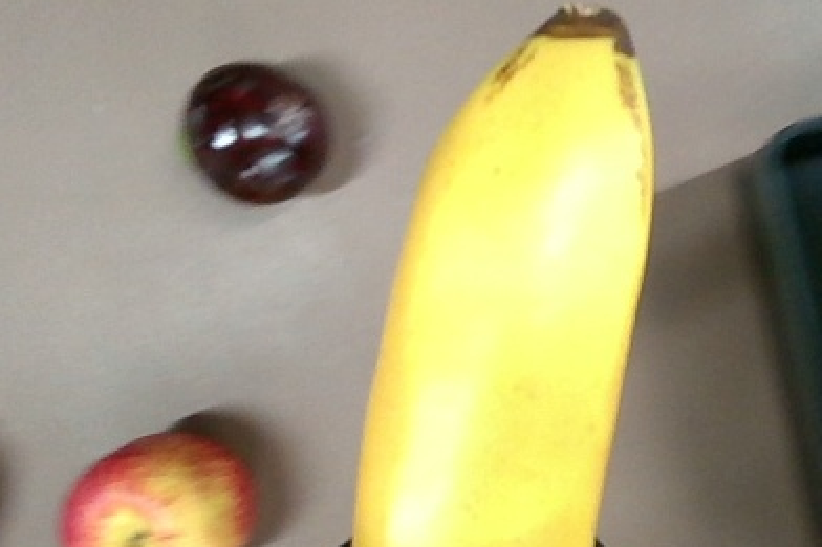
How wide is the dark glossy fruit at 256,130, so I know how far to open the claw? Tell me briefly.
5.7 cm wide.
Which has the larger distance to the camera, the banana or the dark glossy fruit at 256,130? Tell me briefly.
The farther one is the dark glossy fruit.
